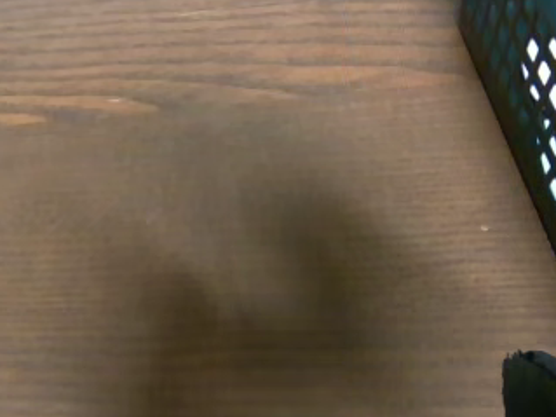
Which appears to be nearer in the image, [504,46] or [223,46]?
[504,46]

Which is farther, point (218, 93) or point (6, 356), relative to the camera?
point (218, 93)

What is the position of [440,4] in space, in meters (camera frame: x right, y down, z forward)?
(0.091, -0.116, 0.323)

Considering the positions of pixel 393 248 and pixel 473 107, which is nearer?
pixel 393 248

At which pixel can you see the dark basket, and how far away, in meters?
(544,74), 0.230 meters

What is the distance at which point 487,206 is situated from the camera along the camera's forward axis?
0.264m

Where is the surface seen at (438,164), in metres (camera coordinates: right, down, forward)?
(0.075, -0.021, 0.275)

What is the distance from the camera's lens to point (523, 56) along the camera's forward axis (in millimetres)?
239

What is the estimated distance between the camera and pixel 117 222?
0.870 ft

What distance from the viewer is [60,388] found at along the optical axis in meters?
0.231

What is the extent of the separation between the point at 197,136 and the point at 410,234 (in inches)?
4.50

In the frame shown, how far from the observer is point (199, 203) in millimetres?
269

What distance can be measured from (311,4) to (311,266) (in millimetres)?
161

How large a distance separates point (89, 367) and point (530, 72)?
0.720 ft

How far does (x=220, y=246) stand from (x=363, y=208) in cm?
6.8

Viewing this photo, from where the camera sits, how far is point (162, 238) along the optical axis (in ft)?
0.857

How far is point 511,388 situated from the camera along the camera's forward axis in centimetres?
9.7

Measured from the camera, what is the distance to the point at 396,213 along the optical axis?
264 mm
